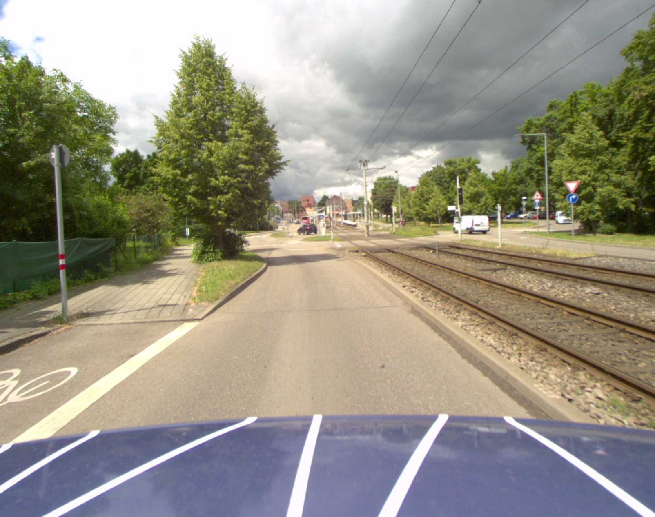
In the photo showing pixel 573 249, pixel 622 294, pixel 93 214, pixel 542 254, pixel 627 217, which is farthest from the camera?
pixel 627 217

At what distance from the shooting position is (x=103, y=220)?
490 inches

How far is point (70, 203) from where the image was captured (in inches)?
416

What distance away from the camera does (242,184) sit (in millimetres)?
14669

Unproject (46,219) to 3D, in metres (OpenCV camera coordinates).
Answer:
(-8.16, -1.15, 10.54)

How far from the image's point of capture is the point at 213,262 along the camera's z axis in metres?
15.7

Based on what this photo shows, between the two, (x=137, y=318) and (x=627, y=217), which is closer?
(x=137, y=318)

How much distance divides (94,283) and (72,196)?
3037 mm

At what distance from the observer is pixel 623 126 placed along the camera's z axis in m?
28.5

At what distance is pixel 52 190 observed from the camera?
405 inches

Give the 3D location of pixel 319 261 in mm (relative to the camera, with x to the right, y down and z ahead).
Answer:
(-358, 111, 17032)

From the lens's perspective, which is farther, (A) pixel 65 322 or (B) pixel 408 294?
(B) pixel 408 294

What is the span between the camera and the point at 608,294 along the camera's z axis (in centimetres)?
816

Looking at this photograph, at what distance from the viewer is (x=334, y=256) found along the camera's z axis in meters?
18.0

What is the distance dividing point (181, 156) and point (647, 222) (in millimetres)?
36584

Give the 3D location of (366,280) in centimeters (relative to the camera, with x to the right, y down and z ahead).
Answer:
(108, 59, 1044)

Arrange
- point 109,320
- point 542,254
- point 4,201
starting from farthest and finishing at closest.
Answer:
1. point 542,254
2. point 4,201
3. point 109,320

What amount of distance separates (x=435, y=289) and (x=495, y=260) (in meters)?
7.71

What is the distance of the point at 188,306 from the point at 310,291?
308cm

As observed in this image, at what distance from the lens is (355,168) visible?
38327mm

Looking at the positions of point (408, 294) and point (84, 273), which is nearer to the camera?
point (408, 294)

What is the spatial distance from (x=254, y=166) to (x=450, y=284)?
9019mm

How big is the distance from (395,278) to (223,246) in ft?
26.9
